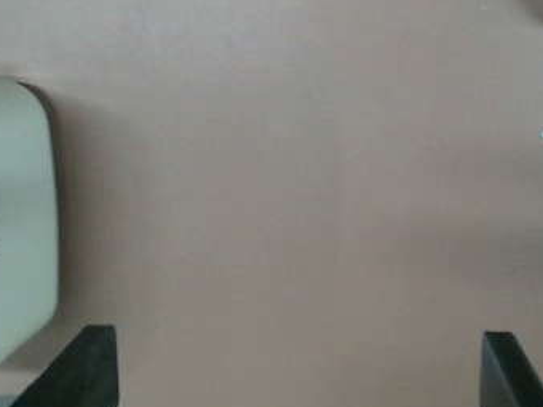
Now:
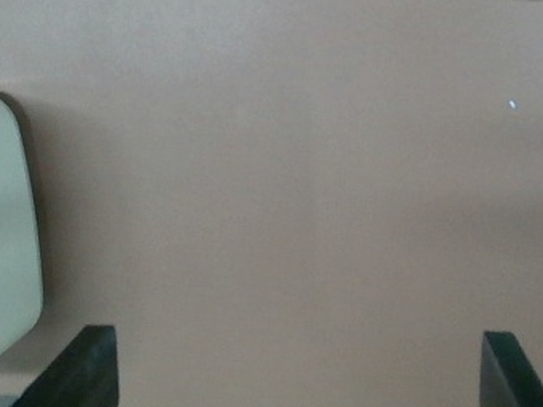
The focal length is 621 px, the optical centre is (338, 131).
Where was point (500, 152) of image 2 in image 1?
[530, 183]
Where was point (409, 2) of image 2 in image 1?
[450, 27]
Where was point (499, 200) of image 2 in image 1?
[524, 231]
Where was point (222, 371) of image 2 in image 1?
[233, 383]
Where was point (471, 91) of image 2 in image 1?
[506, 120]
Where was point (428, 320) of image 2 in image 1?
[445, 346]
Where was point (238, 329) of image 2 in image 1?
[252, 342]
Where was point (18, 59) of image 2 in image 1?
[53, 54]
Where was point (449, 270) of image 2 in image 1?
[470, 297]
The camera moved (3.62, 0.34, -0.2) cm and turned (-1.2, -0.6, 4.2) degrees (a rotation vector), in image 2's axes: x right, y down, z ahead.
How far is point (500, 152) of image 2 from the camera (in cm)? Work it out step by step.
In image 1: (530, 183)
Lens distortion: small
Without the rotation = (530, 183) rotated by (1.2, 0.6, -4.2) degrees = (540, 156)
Disparity in x = 540 - 500 = 40 px
Pixels from centre = 540 - 338 = 202 px
Depth = (focal length × move right - pixels from centre × move ahead) / disparity = (621 × 3.62 - 202 × (-0.2)) / 40 = (2248.02 - (-40.4)) / 40 = 2288.42 / 40 = 57.2 cm
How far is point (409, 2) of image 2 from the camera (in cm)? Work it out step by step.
In image 1: (450, 27)
Lens distortion: small
Without the rotation = (450, 27) rotated by (1.2, 0.6, -4.2) degrees = (449, 5)
Disparity in x = 449 - 409 = 40 px
Pixels from centre = 449 - 338 = 111 px
Depth = (focal length × move right - pixels from centre × move ahead) / disparity = (621 × 3.62 - 111 × (-0.2)) / 40 = (2248.02 - (-22.2)) / 40 = 2270.22 / 40 = 56.8 cm
